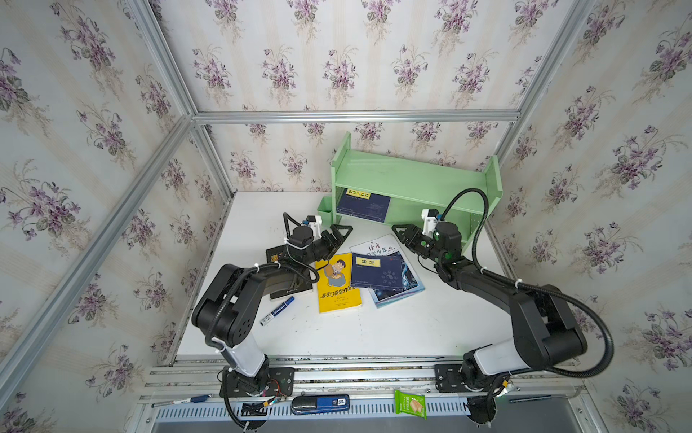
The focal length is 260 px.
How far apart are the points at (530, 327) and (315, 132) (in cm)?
94.5
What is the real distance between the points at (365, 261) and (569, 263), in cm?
63.8
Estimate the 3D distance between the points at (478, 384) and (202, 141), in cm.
120.7
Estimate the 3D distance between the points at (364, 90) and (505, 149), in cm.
62.8
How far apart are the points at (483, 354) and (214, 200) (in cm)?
112.3
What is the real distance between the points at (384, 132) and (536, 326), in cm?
85.3
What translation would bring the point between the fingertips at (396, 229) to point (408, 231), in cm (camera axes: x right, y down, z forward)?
2.2, 0.4, -8.3
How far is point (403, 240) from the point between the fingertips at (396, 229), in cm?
8.8
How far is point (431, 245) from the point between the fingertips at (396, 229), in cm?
14.6
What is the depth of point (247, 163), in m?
1.180
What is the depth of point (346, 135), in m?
0.926
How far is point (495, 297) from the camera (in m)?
0.545
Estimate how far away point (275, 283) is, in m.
0.598
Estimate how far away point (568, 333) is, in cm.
45.3
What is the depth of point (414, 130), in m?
1.085
